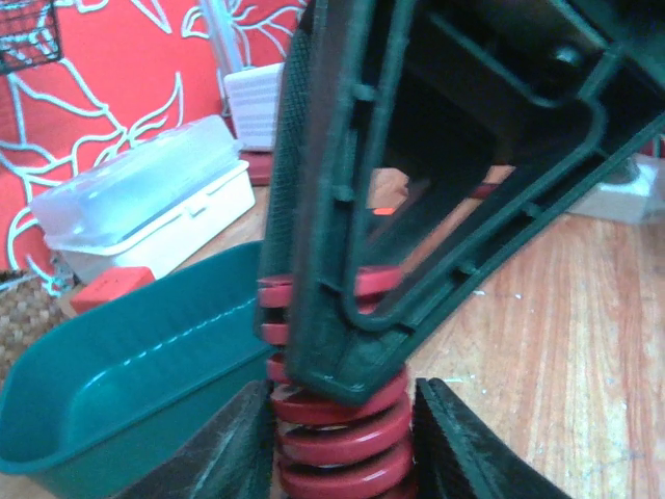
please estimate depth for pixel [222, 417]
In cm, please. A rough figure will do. 7 cm
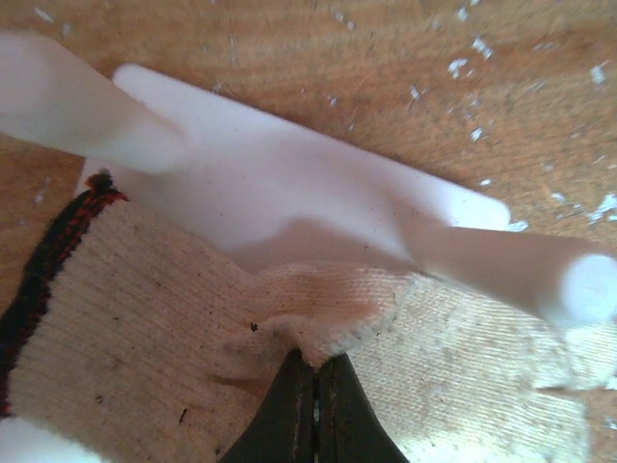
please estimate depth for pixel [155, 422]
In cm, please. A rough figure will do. 11 cm
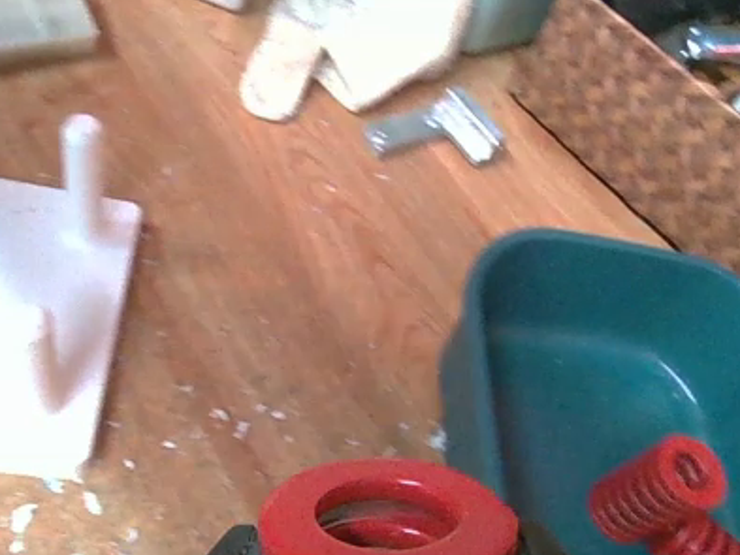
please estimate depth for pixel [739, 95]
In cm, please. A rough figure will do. 40 cm
